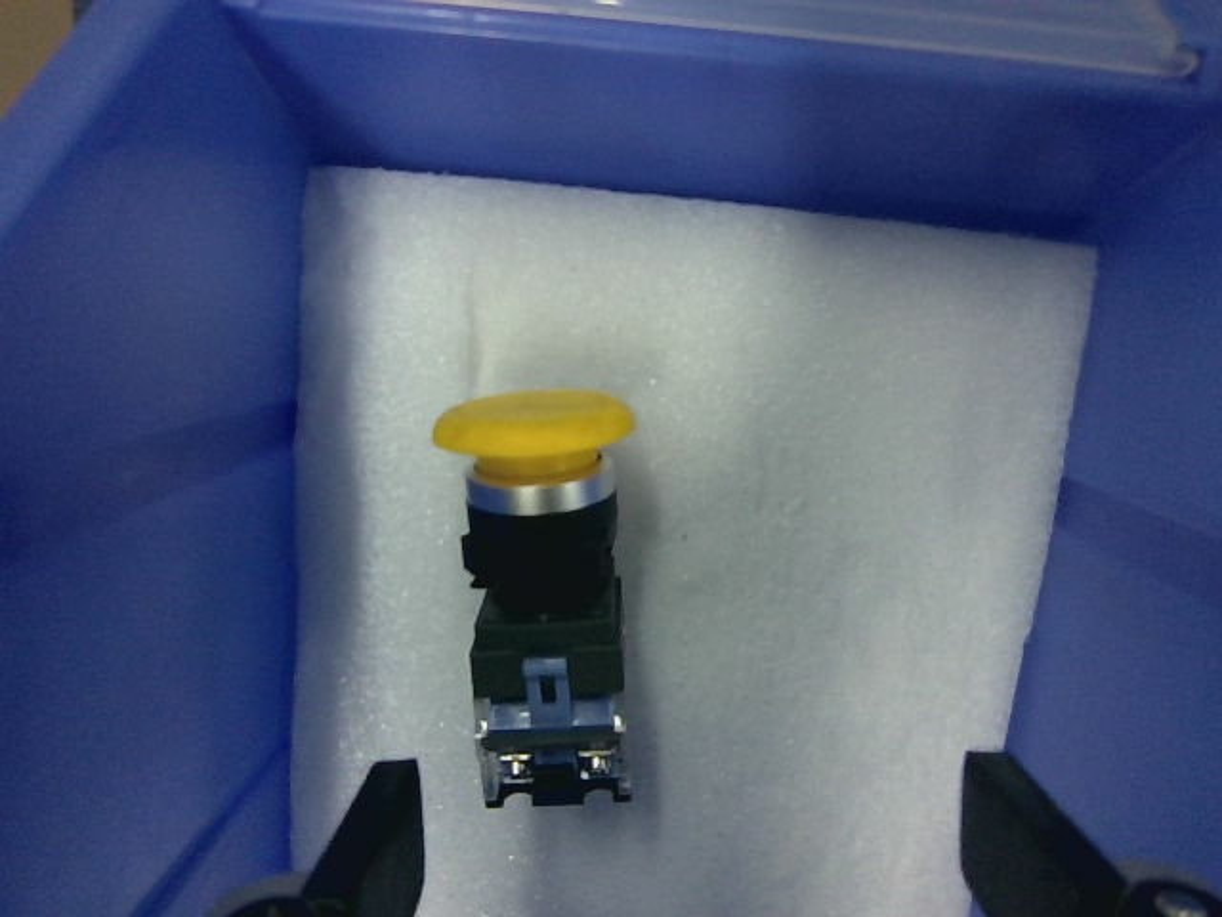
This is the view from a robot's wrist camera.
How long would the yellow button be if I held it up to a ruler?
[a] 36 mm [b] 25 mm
a

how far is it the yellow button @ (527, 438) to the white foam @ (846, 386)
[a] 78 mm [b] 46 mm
a

